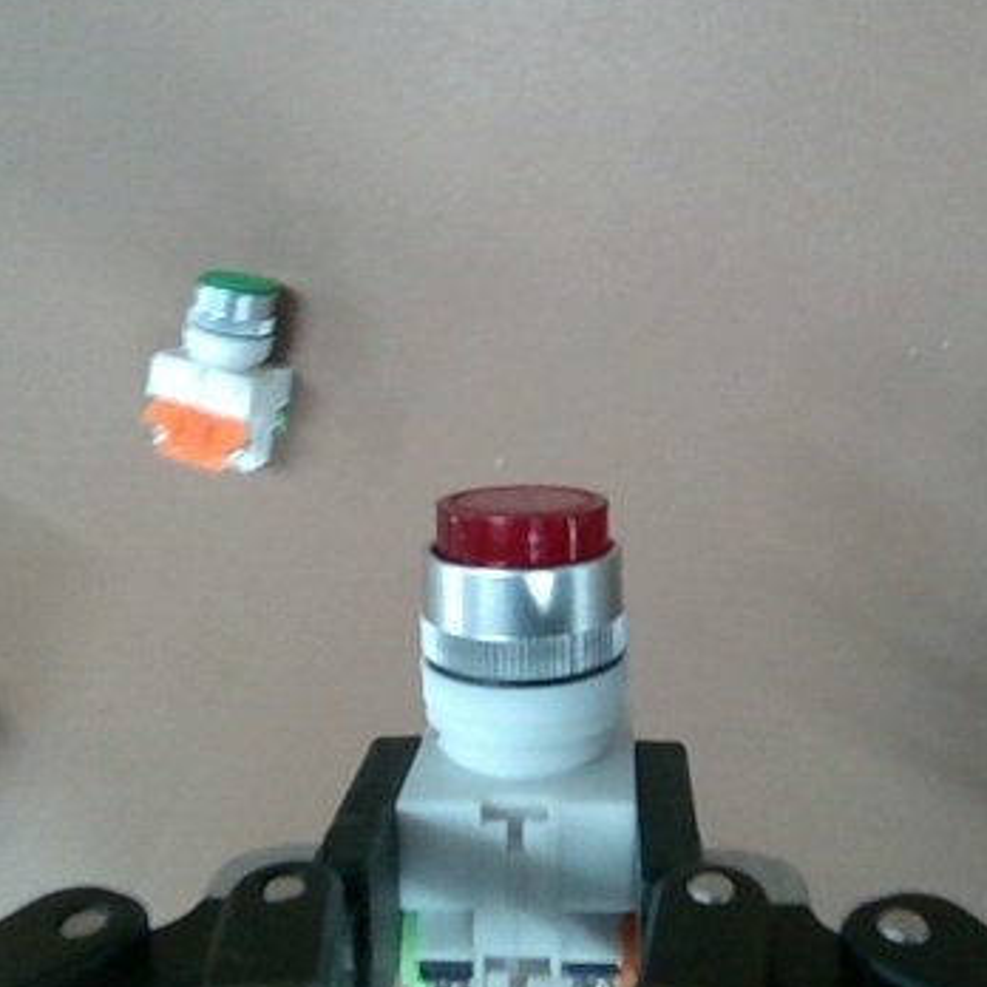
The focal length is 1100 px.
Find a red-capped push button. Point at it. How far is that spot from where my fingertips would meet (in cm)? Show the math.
Where the fingertips would meet: pixel (524, 842), depth: about 16.4 cm
Red-capped push button: pixel (500, 526), depth: about 14.0 cm
Forward = object depth - fingertip depth = 14.0 - 16.4 = -2.4 cm
Right of the fingertips: about -0.1 cm
Down from the fingertips: about -5.0 cm
Straight-line distance = sqrt(forward^2 + right^2 + down^2) = sqrt((-2.4)^2 + (-0.1)^2 + (-5.0)^2) = 5.5 cm
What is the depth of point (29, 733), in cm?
44.3
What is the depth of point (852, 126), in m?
0.327
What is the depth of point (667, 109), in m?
0.337
